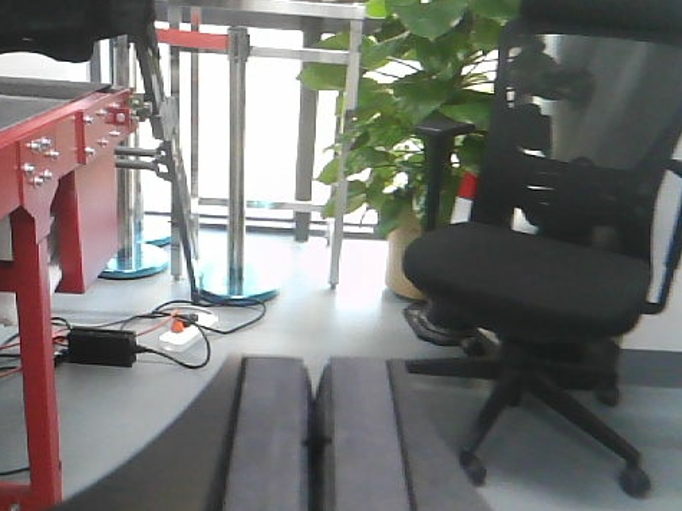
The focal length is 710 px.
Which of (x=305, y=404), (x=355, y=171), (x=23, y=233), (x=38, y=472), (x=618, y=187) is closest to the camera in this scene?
(x=305, y=404)

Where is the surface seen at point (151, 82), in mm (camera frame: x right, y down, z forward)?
(-413, -378, 1521)

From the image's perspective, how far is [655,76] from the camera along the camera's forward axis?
1.682 m

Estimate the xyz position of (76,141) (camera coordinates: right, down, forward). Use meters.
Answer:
(-0.442, -0.192, 1.163)

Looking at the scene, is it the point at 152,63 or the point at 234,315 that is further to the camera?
the point at 234,315

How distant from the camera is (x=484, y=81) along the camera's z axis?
2163 millimetres

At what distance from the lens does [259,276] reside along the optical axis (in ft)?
8.094

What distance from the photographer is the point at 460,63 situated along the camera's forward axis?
6.489ft

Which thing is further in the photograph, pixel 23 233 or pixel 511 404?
pixel 511 404

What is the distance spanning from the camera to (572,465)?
163.1 cm

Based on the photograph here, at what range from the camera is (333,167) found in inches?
91.18

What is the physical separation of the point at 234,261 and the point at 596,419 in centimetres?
123.4

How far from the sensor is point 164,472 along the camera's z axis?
8.1 centimetres

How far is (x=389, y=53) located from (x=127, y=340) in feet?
3.569

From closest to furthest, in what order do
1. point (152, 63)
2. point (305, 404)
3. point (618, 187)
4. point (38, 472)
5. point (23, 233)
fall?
1. point (305, 404)
2. point (23, 233)
3. point (38, 472)
4. point (152, 63)
5. point (618, 187)

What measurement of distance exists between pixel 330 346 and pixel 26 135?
1.280 metres

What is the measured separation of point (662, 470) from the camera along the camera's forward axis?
165.1 cm

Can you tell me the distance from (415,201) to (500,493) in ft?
3.198

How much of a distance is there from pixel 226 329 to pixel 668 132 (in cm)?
128.7

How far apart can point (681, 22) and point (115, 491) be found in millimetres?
1845

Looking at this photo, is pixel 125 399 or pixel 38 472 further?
pixel 125 399

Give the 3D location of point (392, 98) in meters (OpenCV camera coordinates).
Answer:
(0.161, -0.495, 2.234)

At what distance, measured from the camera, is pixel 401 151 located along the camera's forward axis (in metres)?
2.343
